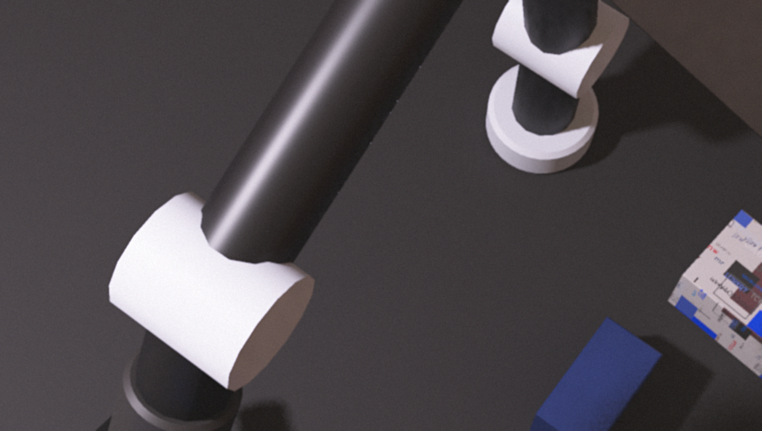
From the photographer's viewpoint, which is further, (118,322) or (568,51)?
(118,322)

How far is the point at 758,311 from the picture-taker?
1.020m

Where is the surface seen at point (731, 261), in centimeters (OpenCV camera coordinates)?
(25.3, 3.3, 103.4)

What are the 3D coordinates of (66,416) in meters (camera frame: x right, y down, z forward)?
(-0.231, 0.148, 1.057)

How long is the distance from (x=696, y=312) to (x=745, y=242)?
6.4cm

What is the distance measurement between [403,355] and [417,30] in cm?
47.4

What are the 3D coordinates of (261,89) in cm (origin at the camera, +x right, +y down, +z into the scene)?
(-9.7, -10.2, 115.6)

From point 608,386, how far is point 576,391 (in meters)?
0.023

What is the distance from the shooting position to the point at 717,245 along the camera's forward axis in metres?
1.038

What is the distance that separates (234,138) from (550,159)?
9.86 inches

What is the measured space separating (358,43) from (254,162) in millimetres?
71

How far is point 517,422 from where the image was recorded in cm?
105.3

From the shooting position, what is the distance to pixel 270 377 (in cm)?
106.7

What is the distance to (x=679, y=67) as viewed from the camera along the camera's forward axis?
1.160 m

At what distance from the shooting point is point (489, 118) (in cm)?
111.2

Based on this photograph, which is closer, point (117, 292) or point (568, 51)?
point (117, 292)

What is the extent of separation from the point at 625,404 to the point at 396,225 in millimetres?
230

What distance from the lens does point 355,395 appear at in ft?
3.483

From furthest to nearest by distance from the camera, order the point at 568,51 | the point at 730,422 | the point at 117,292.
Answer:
the point at 730,422 → the point at 568,51 → the point at 117,292

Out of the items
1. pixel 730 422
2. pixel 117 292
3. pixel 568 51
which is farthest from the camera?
pixel 730 422

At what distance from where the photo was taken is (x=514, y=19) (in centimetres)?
97.7

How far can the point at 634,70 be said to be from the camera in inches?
45.65

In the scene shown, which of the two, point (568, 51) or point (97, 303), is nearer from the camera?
point (568, 51)
